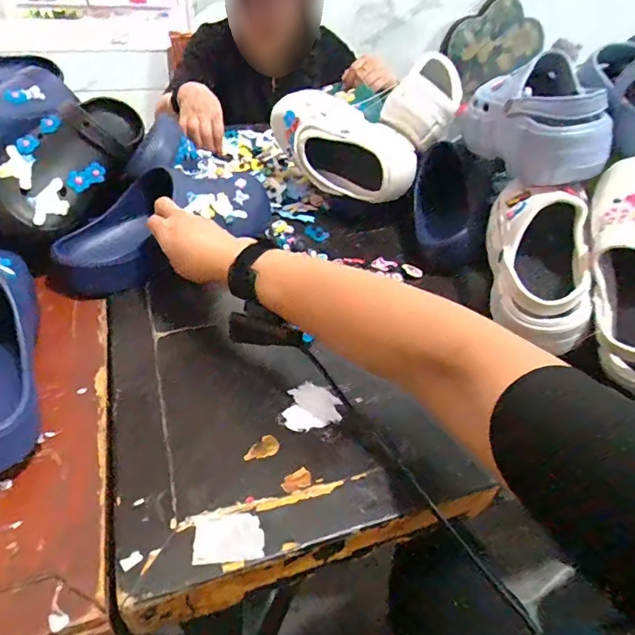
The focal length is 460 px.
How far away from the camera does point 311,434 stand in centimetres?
41.3

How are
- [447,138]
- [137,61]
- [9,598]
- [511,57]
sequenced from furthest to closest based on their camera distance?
[511,57], [137,61], [447,138], [9,598]

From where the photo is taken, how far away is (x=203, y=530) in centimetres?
34.1

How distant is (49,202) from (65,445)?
11.65 inches

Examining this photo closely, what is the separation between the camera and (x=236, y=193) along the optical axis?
0.648m

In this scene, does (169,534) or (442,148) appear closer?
(169,534)

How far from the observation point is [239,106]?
4.071 ft

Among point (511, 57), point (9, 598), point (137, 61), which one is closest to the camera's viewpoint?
point (9, 598)

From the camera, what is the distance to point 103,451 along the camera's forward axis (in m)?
0.393

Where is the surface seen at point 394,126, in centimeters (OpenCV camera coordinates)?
(11.0, -27.3, 66.0)

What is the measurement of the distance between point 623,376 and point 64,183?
64.6 cm

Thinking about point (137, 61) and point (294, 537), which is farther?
point (137, 61)

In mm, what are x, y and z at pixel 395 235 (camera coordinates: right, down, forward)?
(117, -123, 697)

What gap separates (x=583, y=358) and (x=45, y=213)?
0.605 meters

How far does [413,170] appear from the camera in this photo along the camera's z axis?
0.658m

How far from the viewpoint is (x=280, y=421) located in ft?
1.388

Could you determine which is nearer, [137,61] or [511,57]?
[137,61]

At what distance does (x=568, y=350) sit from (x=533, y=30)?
1.954m

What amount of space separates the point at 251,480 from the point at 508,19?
2107 mm

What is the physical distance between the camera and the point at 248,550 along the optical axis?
0.332 metres

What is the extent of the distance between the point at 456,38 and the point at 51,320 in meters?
1.972

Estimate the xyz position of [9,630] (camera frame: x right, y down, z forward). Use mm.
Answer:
(-194, 197, 291)

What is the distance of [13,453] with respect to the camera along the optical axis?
0.370m
